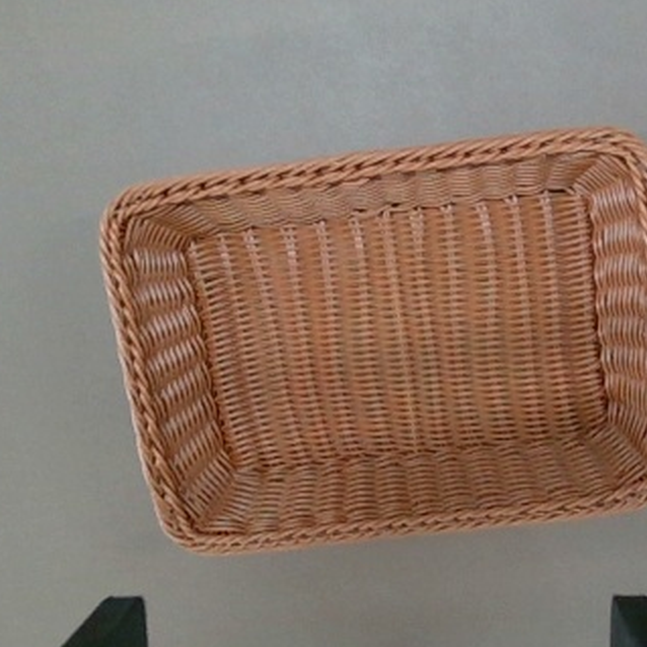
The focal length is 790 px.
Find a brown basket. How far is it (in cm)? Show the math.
Position in the image: (408, 339)
Opposite edges: (373, 152), (417, 531)
Size in pixels = √((417 - 373)² + (531 - 152)²) = 382 px
Real size ≈ 23.9 cm
Distance from the camera = focal length × real size / size in pixels = 790 × 23.9 / 382 = 49.4 cm
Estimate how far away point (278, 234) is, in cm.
52.8
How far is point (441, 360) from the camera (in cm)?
54.2
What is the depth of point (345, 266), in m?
0.53
